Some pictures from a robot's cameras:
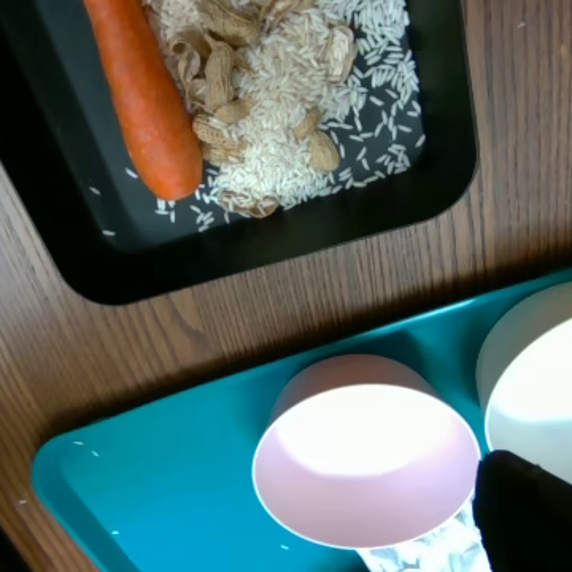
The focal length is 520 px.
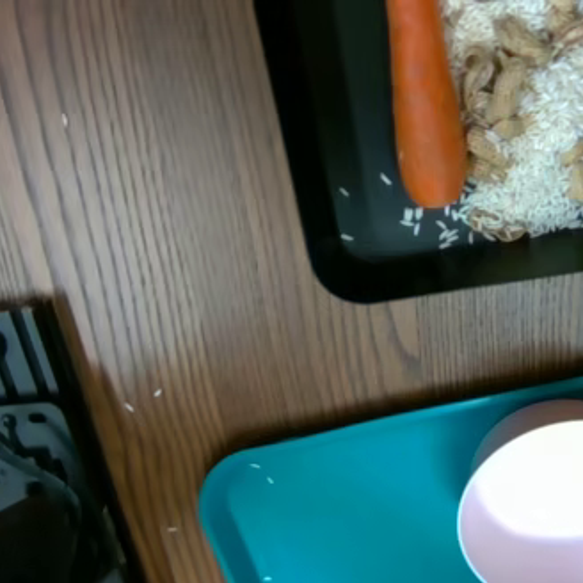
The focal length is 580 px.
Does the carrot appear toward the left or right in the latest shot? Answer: Right
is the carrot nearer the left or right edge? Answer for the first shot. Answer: Left
